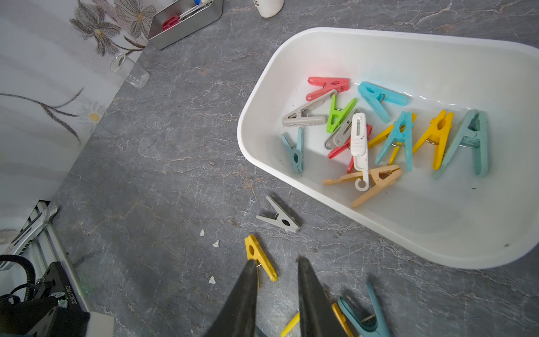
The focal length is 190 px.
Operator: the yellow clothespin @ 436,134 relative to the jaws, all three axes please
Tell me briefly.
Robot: Approximately 15.8 cm right, 2.9 cm up and 11.6 cm forward.
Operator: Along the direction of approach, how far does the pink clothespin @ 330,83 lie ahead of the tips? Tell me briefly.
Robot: 20.1 cm from the fingertips.
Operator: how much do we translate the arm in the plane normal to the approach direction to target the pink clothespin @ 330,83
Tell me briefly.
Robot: 7.1 cm right and 6.4 cm up.
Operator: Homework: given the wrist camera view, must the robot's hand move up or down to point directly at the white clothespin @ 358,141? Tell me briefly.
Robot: The answer is up.
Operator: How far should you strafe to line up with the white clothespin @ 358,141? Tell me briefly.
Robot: From here, 8.6 cm right.
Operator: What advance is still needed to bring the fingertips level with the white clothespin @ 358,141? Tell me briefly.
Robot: It's 12.4 cm.
